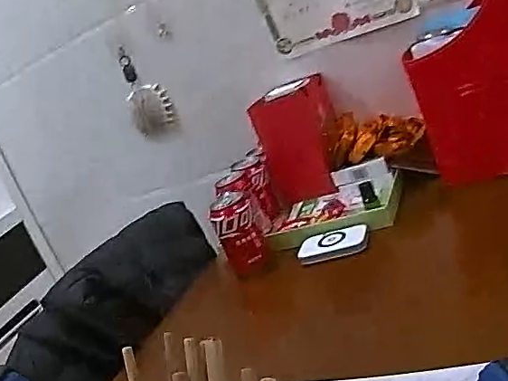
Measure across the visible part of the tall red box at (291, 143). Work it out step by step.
Physical span ≈ 11.5 cm
Edge pixels: (264, 153), (328, 131)
Apparent span = √((328 - 264)² + (153 - 131)²) = 68 px
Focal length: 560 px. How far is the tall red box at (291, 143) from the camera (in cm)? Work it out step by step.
Depth = focal length · physical span / apparent span = 560 · 11.5 / 68 = 94.7 cm
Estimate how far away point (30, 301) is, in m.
1.39
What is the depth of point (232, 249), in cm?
81.3
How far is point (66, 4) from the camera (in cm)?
113.5
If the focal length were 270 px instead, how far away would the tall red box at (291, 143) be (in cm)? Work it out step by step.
Depth = focal length · physical span / apparent span = 270 · 11.5 / 68 = 45.7 cm
